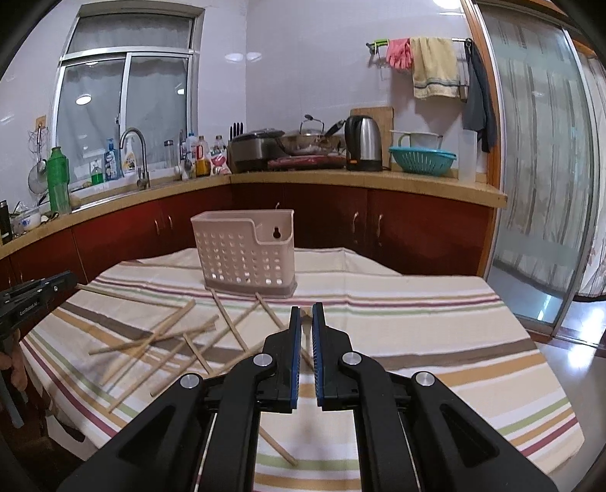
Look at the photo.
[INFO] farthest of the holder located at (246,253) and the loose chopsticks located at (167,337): The holder.
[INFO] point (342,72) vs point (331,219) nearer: Point (331,219).
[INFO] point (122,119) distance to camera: 1039 millimeters.
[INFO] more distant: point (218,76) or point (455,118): Point (218,76).
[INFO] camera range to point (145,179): 1103 millimeters.
